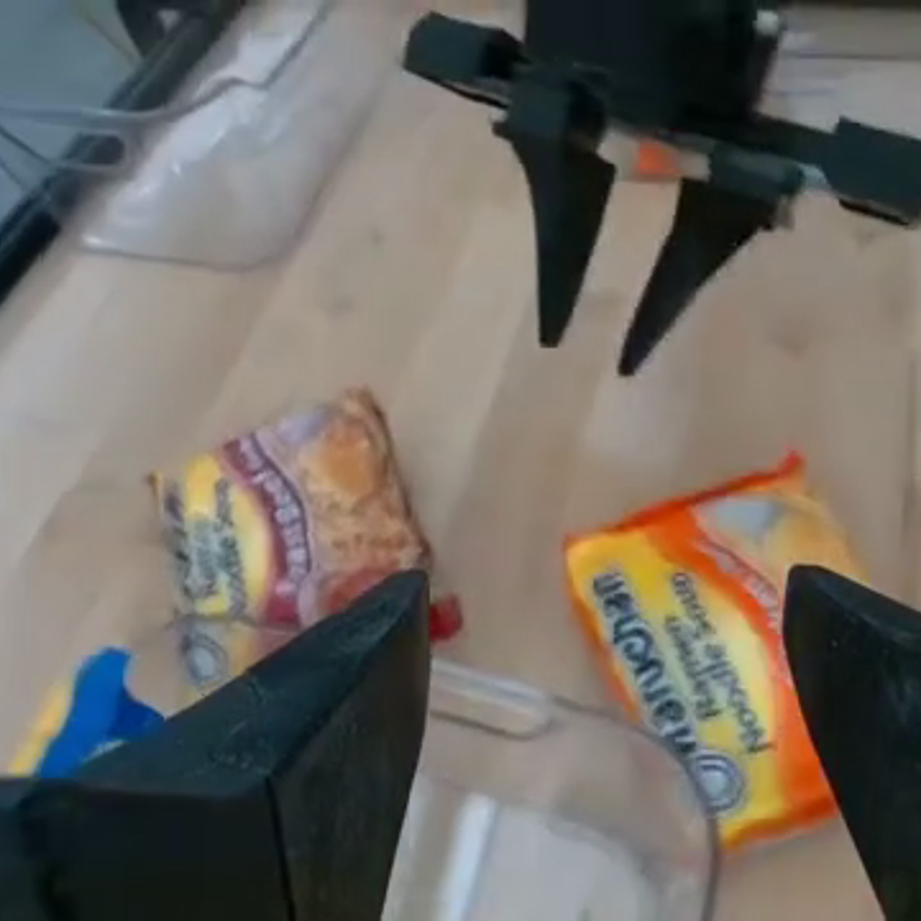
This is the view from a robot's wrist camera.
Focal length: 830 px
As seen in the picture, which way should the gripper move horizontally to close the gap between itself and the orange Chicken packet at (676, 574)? right
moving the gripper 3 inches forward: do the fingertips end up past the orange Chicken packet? no
